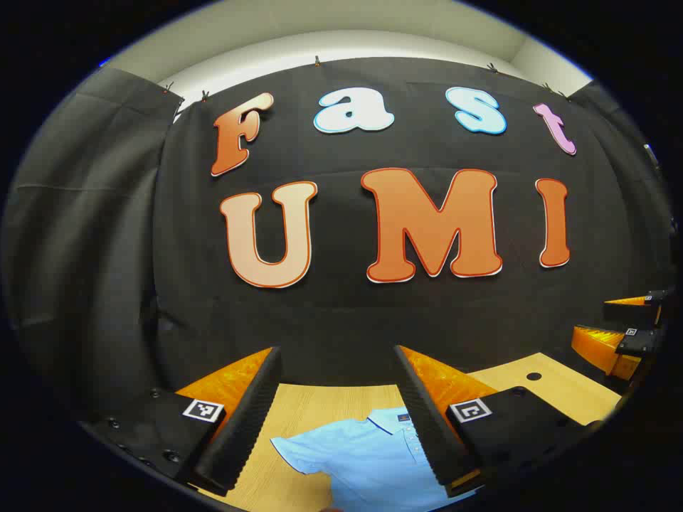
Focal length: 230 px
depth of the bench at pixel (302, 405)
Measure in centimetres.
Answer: around 51 cm
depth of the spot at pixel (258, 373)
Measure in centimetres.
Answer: around 11 cm
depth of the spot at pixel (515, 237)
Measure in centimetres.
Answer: around 47 cm
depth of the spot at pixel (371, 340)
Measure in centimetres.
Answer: around 59 cm
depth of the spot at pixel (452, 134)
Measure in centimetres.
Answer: around 53 cm
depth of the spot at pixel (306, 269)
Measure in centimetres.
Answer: around 59 cm
